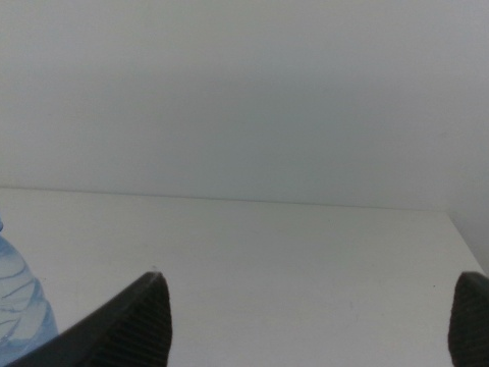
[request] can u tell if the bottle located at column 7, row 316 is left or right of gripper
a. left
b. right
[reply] a. left
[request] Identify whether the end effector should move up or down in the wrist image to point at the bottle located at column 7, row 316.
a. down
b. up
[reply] a. down
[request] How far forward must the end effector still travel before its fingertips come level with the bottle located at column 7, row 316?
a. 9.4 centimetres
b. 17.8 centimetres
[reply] a. 9.4 centimetres
